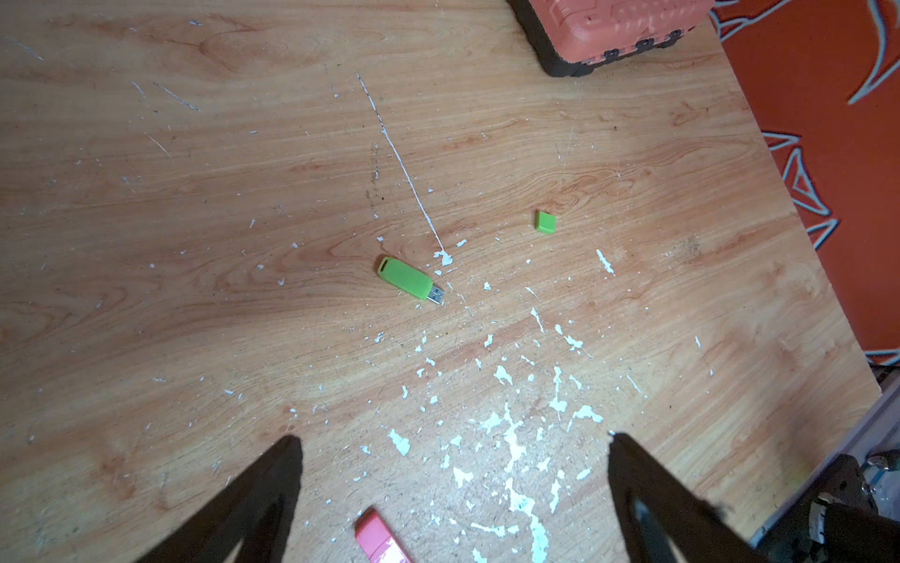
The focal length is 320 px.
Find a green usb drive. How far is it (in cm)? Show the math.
Location: (395, 272)
Endpoints: (380, 264), (442, 297)
Apparent span = √((442 − 380)² + (297 − 264)²) = 70 px
Physical span ≈ 5.6 cm
Distance = focal length × physical span / apparent span = 320 × 5.6 / 70 = 25.6 cm
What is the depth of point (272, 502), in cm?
8.3
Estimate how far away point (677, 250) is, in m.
0.368
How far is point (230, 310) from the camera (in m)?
0.216
